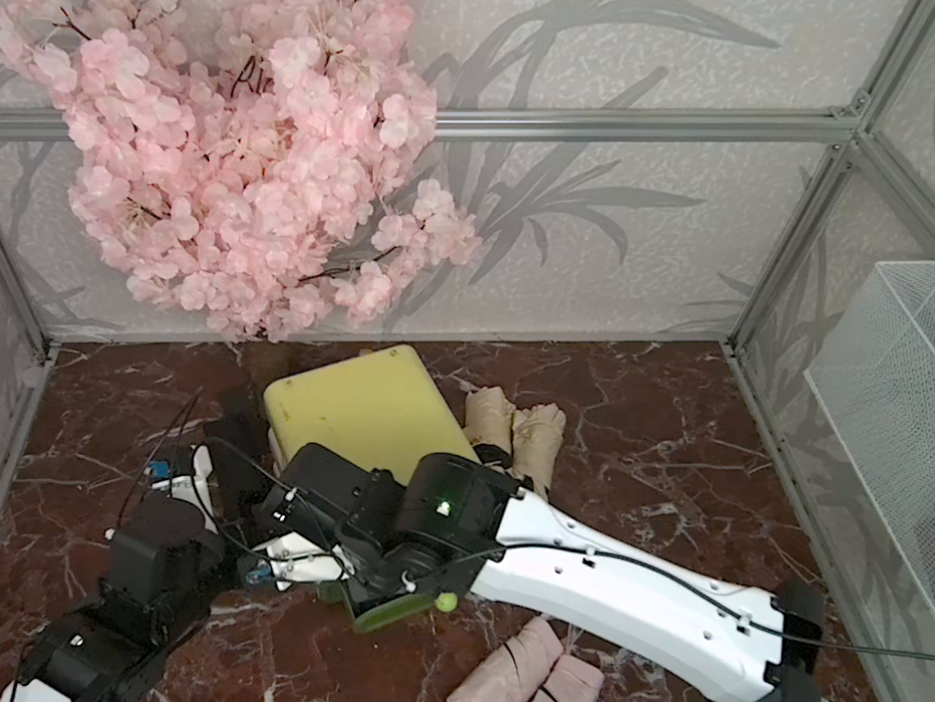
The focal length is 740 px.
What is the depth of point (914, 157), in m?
0.901
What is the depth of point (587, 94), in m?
0.957
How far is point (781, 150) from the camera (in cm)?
101.6
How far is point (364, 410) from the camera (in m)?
0.856
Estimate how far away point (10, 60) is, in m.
0.592
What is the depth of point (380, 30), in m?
0.710
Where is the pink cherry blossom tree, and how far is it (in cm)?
(263, 152), 71.5 cm
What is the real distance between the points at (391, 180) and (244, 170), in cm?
14.9
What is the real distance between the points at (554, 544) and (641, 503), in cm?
64.6
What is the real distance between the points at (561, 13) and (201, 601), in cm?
77.7
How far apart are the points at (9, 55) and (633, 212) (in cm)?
85.5
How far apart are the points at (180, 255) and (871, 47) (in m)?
0.875
